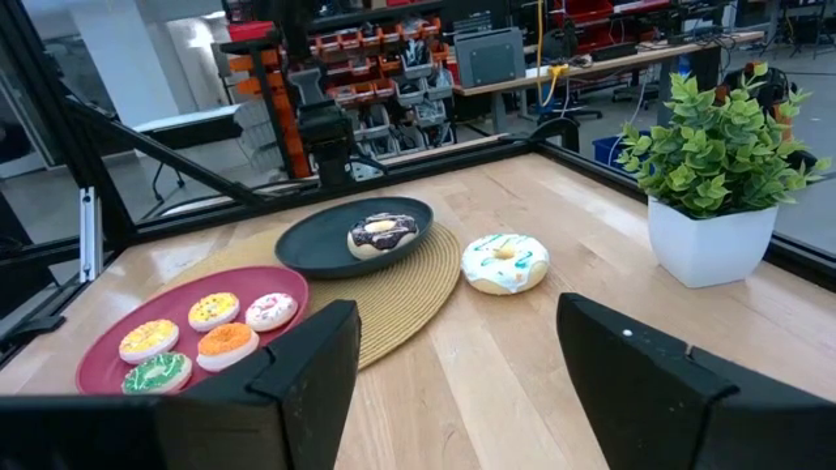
Suppose the plant located at x=709, y=165 is centered in the frame; which way should the camera turn to center the chocolate donut located at x=384, y=230 instead, right or left? -> left
Which direction, right or left, would the chocolate donut located at x=384, y=230 travel in this view if relocated farther from the gripper on the same side? -> left
A person stands opposite the camera, facing it. Is 'reach right from the white donut located at x=506, y=256' the right advice for getting the plant located at x=709, y=165? -> no
To measure how far the white donut located at x=506, y=256 is from the gripper, holding the tape's zero end at the gripper, which way would the tape run as seen from the camera, right or left? -> right
Measuring distance in pixels from the image's bottom edge, which of the plant located at x=709, y=165 or the white donut located at x=506, y=256 is farther? -> the plant
